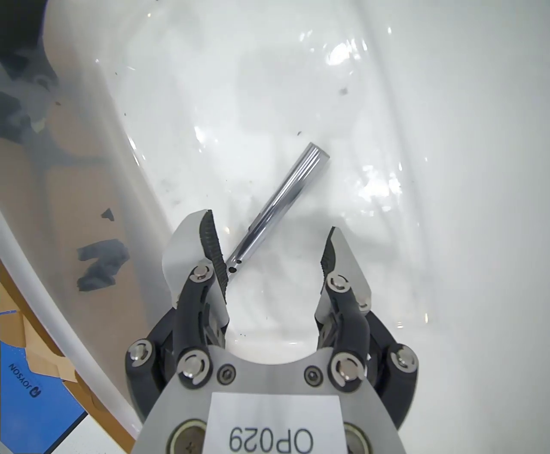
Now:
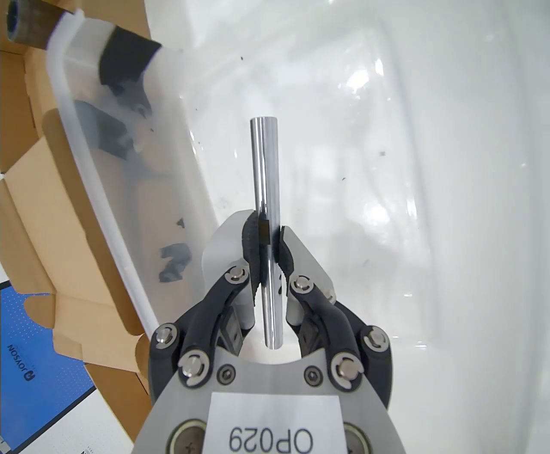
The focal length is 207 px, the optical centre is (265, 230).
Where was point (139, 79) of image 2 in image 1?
[38, 45]
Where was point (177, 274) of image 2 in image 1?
[106, 278]
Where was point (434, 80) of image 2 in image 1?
out of view
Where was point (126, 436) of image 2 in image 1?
hidden
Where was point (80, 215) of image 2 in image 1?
out of view
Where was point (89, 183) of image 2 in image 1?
out of view
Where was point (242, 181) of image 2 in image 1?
[181, 156]
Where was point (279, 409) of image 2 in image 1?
on the gripper
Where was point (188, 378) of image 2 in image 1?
on the gripper
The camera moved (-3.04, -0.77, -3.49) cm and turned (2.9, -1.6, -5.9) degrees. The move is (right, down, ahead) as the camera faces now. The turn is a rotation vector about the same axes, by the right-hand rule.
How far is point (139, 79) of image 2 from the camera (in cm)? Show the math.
In image 1: (38, 45)
Lens distortion: too large to triangulate
Depth by eye: about 15.6 cm
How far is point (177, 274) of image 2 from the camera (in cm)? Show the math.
In image 1: (106, 278)
Lens distortion: too large to triangulate
Depth by eye: about 16.4 cm
